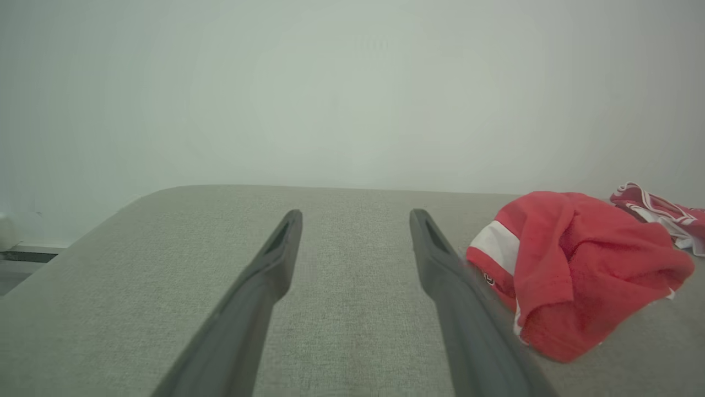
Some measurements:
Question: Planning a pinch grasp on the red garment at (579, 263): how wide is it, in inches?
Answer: Approximately 5.0 inches

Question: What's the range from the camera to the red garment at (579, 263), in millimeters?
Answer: Approximately 194 millimeters

